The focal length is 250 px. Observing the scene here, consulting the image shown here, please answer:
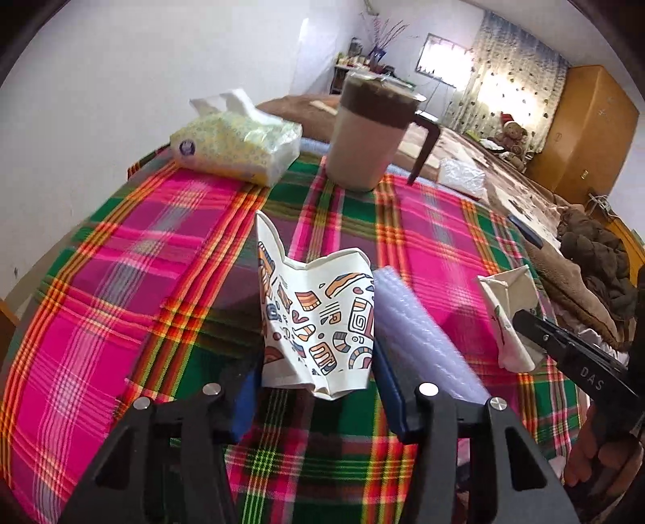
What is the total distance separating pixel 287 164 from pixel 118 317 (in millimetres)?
235

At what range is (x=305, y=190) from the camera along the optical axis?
25.5cm

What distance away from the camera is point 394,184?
1.021 feet

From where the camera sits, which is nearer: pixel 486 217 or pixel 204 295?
pixel 204 295

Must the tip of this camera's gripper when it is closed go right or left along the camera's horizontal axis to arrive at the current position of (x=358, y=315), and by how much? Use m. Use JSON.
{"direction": "right", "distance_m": 0.018}

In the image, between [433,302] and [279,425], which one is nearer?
[279,425]

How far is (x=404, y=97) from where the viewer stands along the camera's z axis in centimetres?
18.8

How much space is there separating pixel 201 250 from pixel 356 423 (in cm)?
16.0

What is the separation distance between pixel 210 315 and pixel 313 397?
7.9 cm

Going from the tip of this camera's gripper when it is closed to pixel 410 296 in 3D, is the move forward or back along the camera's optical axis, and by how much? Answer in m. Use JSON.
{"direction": "forward", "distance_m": 0.020}

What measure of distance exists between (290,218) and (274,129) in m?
0.107

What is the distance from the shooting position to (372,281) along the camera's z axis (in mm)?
122

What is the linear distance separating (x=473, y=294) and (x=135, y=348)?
0.279m

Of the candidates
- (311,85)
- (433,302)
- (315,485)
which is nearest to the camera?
(315,485)

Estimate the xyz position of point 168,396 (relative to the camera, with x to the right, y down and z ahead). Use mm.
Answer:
(-82, 64, 106)

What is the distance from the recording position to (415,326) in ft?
0.451

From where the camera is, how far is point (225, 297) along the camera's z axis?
0.506 feet

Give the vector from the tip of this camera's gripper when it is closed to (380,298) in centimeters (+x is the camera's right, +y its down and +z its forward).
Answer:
(3.8, -2.3, 1.9)

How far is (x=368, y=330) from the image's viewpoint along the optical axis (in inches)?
4.19

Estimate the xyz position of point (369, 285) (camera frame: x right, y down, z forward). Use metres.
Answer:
(0.025, 0.004, 0.120)

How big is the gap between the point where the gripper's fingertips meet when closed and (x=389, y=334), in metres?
0.045

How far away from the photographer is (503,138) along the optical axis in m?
1.618

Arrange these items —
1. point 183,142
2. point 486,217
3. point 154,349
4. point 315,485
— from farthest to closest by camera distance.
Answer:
point 486,217
point 183,142
point 154,349
point 315,485

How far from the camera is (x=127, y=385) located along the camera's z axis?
10.0 centimetres

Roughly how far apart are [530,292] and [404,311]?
0.407ft

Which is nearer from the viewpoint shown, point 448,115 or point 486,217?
point 486,217

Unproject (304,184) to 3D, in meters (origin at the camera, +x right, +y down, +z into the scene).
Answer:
(-0.017, -0.106, 0.265)
